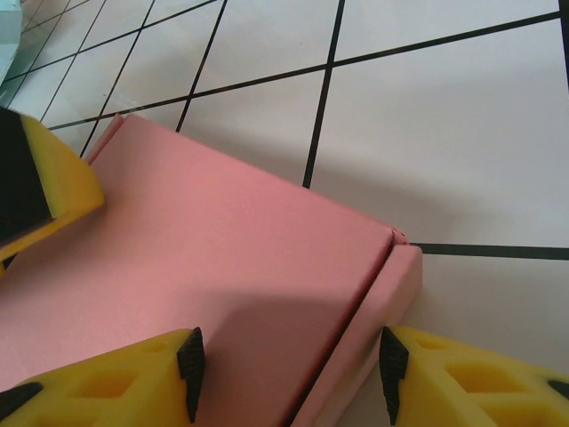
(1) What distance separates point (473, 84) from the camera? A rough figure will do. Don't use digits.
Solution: One hundred forty-three millimetres.
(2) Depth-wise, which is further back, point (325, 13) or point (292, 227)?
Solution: Point (325, 13).
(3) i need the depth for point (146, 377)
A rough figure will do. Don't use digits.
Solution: Sixty-five millimetres.
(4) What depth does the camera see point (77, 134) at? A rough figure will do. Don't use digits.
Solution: Two hundred eighty-eight millimetres.
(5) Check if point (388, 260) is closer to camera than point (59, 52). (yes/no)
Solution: Yes.
